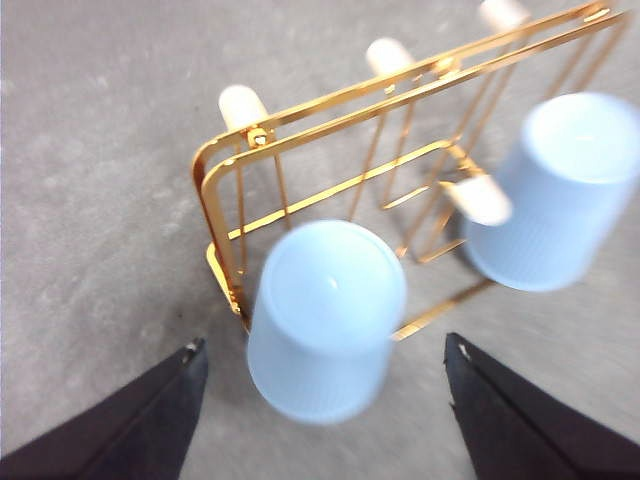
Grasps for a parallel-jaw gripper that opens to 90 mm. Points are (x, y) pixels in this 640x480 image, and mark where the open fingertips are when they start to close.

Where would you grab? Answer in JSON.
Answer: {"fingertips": [[237, 300], [412, 344]]}

